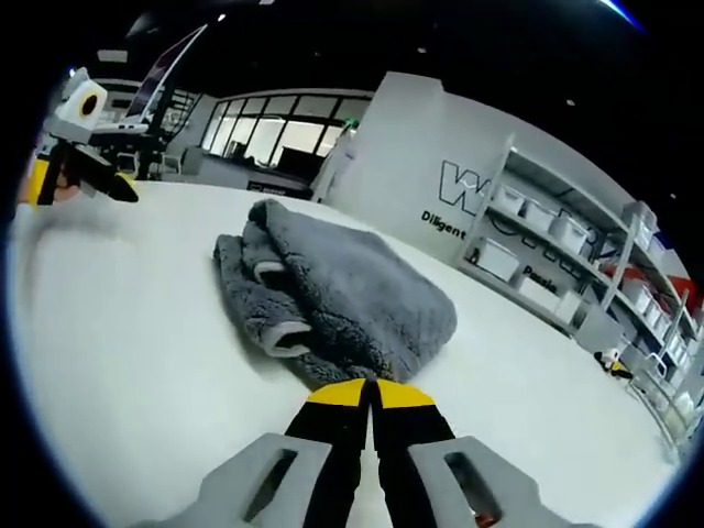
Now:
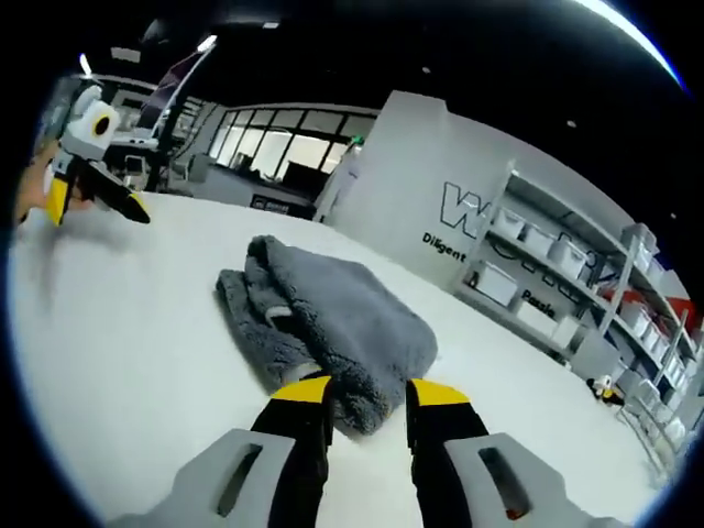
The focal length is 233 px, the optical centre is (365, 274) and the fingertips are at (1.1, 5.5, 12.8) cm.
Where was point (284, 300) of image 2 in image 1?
[277, 256]
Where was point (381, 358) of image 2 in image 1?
[386, 320]
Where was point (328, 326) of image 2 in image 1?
[322, 281]
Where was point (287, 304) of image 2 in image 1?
[280, 259]
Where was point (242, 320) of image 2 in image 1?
[230, 280]
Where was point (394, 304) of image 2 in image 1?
[407, 269]
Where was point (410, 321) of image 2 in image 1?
[427, 287]
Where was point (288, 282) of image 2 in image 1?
[282, 237]
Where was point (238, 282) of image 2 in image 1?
[234, 245]
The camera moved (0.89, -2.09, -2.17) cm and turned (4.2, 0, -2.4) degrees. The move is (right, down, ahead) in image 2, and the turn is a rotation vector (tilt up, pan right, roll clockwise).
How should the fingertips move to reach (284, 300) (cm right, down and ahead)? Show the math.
In image 1: (277, 256)
Lens distortion: too large to triangulate
Depth ≈ 18.3 cm
Right of the camera ≈ -6.7 cm
Down from the camera ≈ 2.2 cm
From the fingertips = (right, down, depth) − fingertips = (-6.7, 2.2, 18.3) − (1.1, 5.5, 12.8) = (-7.8, -3.3, 5.5) cm
Between the fingers? no
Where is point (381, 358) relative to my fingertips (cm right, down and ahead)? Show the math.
In image 1: (386, 320)
Lens distortion: small
With the camera's turn undone = (386, 320) rotated by (-4.2, 0, 2.4) degrees = (384, 339)
Parallax in y = 339 − 358 = -19 px
Pixels from centre = 339 − 274 = 65 px
Depth = (focal length × move down − pixels from centre × move ahead) ÷ parallax = (233 × (-2.09) − 65 × (-2.17)) ÷ (-19) = (-486.97 − (-141.05)) ÷ (-19) = -345.92 ÷ (-19) = 18.2 cm
Right of the camera ≈ 1.2 cm
Down from the camera ≈ 6.9 cm
From the fingertips = (right, down, depth) − fingertips = (1.2, 6.9, 18.2) − (1.1, 5.5, 12.8) = (0.1, 1.4, 5.4) cm
Between the fingers? no
